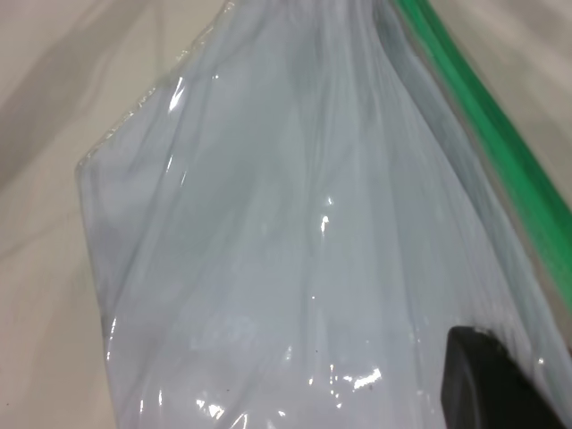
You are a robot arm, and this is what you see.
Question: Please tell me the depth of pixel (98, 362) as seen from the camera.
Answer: 29.2cm

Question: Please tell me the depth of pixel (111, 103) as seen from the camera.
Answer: 37.2cm

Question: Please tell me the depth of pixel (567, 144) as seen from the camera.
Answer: 18.5cm

